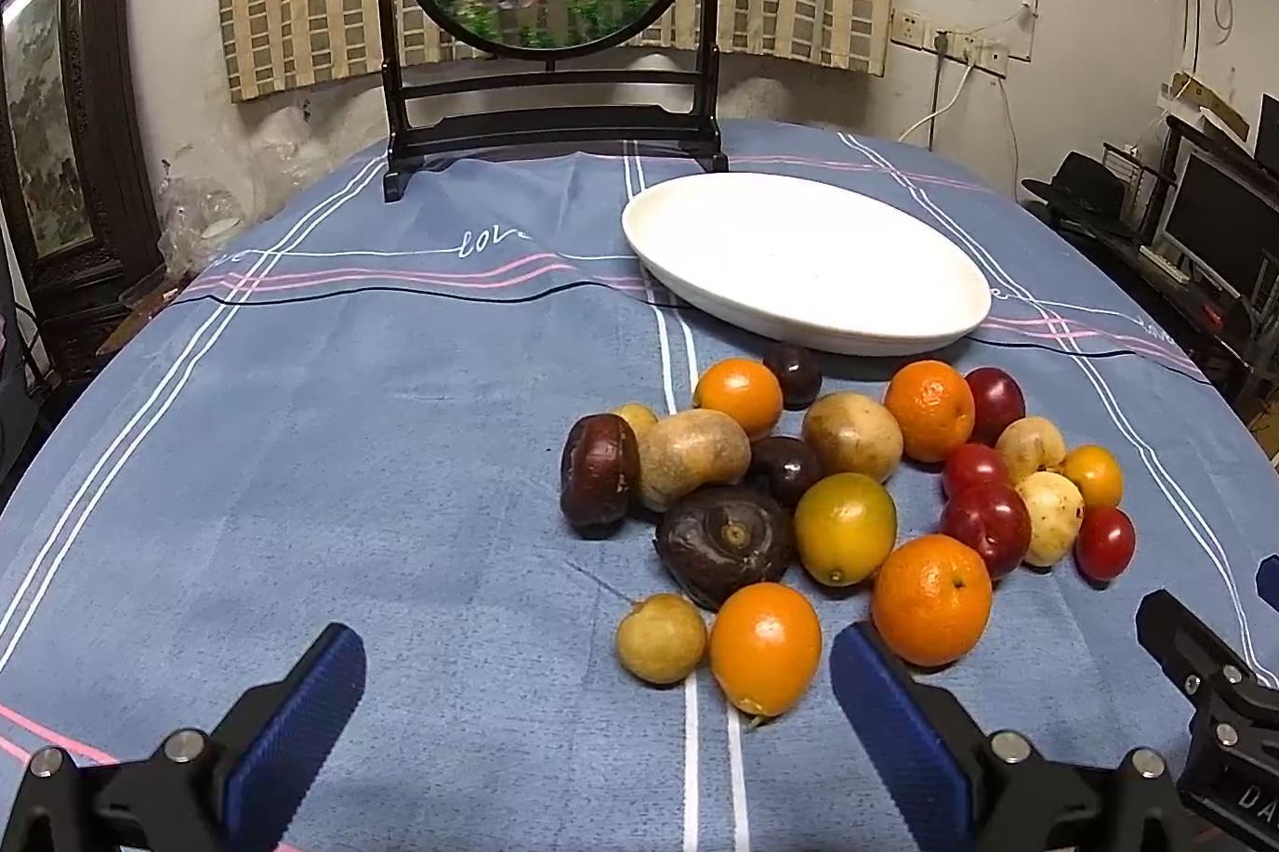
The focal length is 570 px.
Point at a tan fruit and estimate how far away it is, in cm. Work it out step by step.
Location: (662, 638)
Opposite edges: (630, 674), (694, 606)
Apparent size = sqrt((694 - 630)^2 + (674 - 606)^2) = 93 px
Physical size ≈ 2.8 cm
Depth = focal length * physical size / apparent size = 570 * 2.8 / 93 = 17.2 cm
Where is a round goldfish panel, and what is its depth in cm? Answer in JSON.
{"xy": [550, 23], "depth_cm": 46.5}
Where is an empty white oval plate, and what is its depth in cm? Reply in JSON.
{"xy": [810, 260], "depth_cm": 37.1}
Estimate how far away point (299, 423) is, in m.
0.261
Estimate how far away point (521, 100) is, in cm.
106.3
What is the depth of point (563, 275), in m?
0.336
